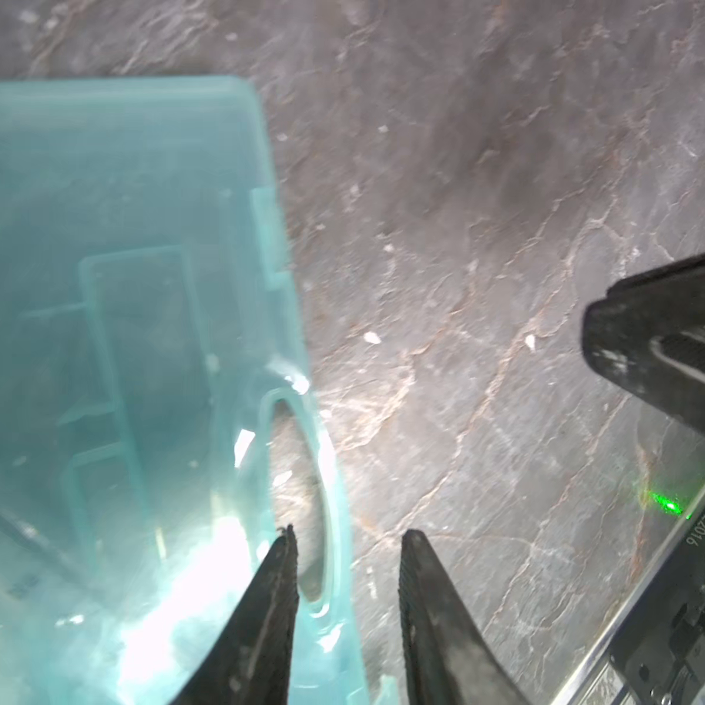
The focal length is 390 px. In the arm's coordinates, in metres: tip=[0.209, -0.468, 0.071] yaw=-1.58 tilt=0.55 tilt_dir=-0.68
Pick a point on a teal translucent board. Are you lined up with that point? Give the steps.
Teal translucent board: at (46, 356)
Where the gripper would land: (298, 479)
Gap right in the picture ≈ -0.073 m
Gap up in the picture ≈ 0.045 m
Picture right, in the arm's axes = (cos(yaw), sin(yaw)) = (cos(-1.58), sin(-1.58)) = (-0.009, -1.000)
Picture up, in the arm's axes = (-sin(yaw), cos(yaw)) = (1.000, -0.009)
Move = gap right × picture right + gap up × picture up = -0.073 × (-0.009, -1.000) + 0.045 × (1.000, -0.009) = (0.046, 0.073) m
Target = tip + move = (0.209, -0.468) + (0.046, 0.073) = (0.255, -0.395) m
Length of the move = √(0.046² + 0.073²) = 0.086 m
Lined up (within 0.02 m)? 0.086 ≥ 0.02, so no
